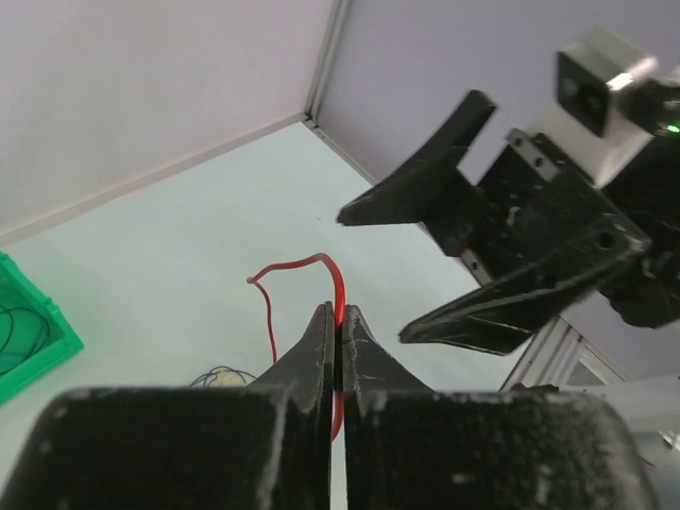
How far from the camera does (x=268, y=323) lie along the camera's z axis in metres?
0.68

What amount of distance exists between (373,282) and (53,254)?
53.0 cm

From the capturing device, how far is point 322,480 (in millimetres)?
70

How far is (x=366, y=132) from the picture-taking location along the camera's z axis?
3.149 feet

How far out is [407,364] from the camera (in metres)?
0.71

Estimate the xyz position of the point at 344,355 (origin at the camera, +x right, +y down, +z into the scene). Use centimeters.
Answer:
(0.0, 2.2, 9.6)

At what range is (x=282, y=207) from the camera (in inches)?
32.29

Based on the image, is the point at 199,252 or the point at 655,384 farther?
the point at 199,252

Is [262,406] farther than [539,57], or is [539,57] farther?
[539,57]

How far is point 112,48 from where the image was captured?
0.55 meters

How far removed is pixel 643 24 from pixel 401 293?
1.767ft

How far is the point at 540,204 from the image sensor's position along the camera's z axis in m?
0.24

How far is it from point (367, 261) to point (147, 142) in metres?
0.45

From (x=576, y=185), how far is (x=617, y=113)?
0.128ft

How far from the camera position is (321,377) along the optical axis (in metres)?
0.08

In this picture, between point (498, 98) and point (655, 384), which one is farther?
point (498, 98)

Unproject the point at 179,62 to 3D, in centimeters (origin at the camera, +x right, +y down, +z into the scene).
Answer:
(-25.9, -30.9, 64.9)

